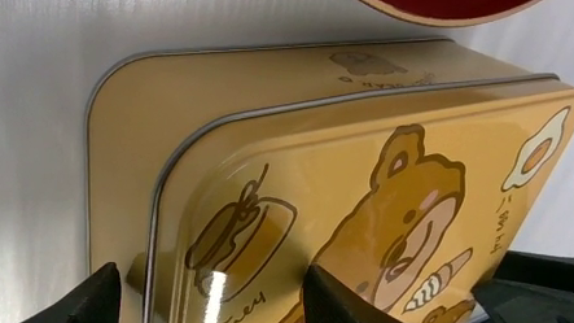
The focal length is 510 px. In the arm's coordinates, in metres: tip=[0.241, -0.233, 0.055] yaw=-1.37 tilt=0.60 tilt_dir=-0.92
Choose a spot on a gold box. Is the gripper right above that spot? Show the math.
Gold box: at (391, 164)
Spot straight below the gripper: (210, 275)
Gap right in the picture ≈ 0.051 m
Gap up in the picture ≈ 0.029 m
Picture right, in the arm's axes = (cos(yaw), sin(yaw)) = (cos(-1.37), sin(-1.37)) = (0.199, -0.980)
Picture up, in the arm's axes = (-sin(yaw), cos(yaw)) = (0.980, 0.199)
Move = gap right × picture right + gap up × picture up = 0.051 × (0.199, -0.980) + 0.029 × (0.980, 0.199) = (0.039, -0.044) m
Goal = tip + move = (0.241, -0.233) + (0.039, -0.044) = (0.280, -0.277) m
Distance to move = √(0.039² + (-0.044)²) = 0.059 m
Lined up (within 0.02 m)? 0.059 ≥ 0.02, so no
